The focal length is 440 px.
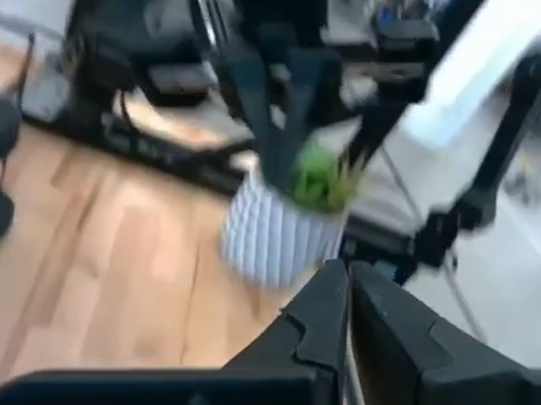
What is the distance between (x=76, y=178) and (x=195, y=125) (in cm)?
26.0

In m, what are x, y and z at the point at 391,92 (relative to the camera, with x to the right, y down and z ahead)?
(0.075, -0.068, 0.265)

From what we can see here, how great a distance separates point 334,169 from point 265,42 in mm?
278

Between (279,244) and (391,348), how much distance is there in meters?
0.42

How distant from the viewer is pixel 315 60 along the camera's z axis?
0.21 meters

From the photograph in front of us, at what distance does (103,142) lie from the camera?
22.62 inches

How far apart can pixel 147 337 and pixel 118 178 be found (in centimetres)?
22.3

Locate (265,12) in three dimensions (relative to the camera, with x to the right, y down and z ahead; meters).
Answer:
(-0.002, -0.098, 0.227)

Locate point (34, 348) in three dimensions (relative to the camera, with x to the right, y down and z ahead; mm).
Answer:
(-179, 112, 348)

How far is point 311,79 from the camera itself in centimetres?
21.0

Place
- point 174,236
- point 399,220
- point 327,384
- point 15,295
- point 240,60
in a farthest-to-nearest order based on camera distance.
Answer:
point 399,220, point 174,236, point 15,295, point 240,60, point 327,384

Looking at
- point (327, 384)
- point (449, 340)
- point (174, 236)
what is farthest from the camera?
point (174, 236)

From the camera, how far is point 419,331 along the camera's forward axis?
67mm

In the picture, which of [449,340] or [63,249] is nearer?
[449,340]

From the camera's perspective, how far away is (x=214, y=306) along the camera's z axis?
461 mm

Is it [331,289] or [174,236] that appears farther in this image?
[174,236]

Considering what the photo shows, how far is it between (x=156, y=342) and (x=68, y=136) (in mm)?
301

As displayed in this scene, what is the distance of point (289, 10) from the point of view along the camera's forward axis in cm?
22.6

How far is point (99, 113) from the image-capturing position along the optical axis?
1.928 feet

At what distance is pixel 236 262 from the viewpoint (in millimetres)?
512

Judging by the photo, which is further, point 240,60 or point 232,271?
point 232,271

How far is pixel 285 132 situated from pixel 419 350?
165 mm

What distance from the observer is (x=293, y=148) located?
213mm
